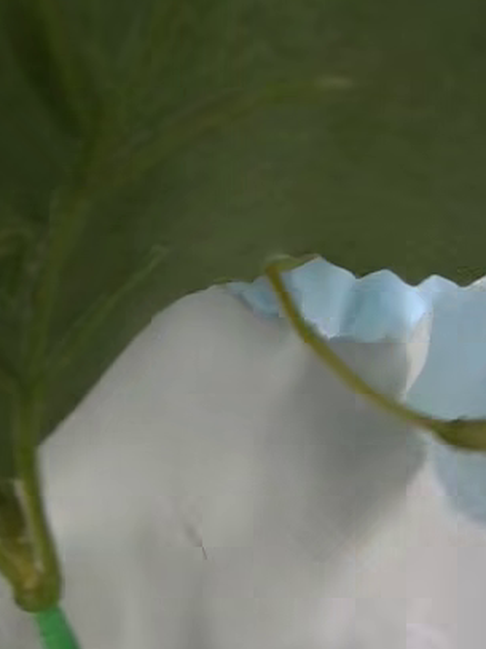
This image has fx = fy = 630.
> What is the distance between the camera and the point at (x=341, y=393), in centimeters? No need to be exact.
about 10 centimeters
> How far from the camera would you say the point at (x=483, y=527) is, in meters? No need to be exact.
about 0.10 meters
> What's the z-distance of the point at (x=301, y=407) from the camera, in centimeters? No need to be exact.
about 10 centimeters
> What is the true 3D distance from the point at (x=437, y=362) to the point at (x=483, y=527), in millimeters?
about 29 millimeters
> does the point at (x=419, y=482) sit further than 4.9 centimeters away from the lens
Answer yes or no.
yes
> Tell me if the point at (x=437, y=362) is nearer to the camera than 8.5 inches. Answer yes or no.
yes
